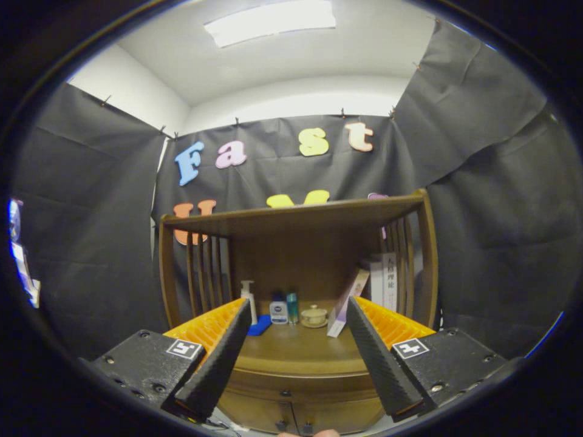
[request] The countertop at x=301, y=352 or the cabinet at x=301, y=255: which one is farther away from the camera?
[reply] the cabinet
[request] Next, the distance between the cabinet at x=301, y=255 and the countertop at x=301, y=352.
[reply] 14.3 inches
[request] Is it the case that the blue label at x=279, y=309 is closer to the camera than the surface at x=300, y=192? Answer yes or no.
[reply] yes
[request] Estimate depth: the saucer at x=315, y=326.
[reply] 20.1 inches
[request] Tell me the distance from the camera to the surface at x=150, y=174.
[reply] 43.2 inches
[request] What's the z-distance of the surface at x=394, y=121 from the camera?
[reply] 43.8 inches
